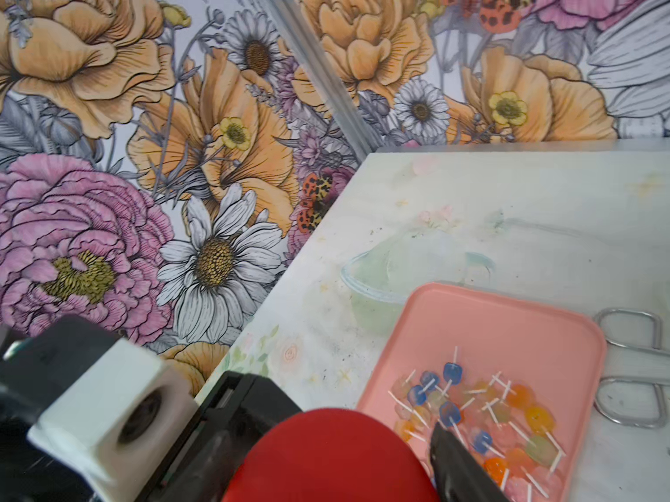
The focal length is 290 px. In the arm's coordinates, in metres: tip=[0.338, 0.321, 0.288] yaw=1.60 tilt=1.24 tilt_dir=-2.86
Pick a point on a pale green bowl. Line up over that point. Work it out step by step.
Pale green bowl: at (386, 274)
Where the gripper would land: (336, 443)
Offset right in the picture ≈ -0.094 m (measured in the arm's xy plane; from this camera angle, the point appears right of the landing spot)
Offset up in the picture ≈ 0.302 m
Picture right, in the arm's axes = (cos(yaw), sin(yaw)) = (cos(1.60), sin(1.60)) = (-0.029, 1.000)
Picture up, in the arm's axes = (-sin(yaw), cos(yaw)) = (-1.000, -0.029)
Move = offset right × picture right + offset up × picture up = -0.094 × (-0.029, 1.000) + 0.302 × (-1.000, -0.029) = (-0.299, -0.103) m
New position = tip + move = (0.338, 0.321) + (-0.299, -0.103) = (0.039, 0.218) m
Distance to move = √((-0.299)² + (-0.103)²) = 0.316 m
Already lined up (within 0.02 m)? 0.316 ≥ 0.02, so no
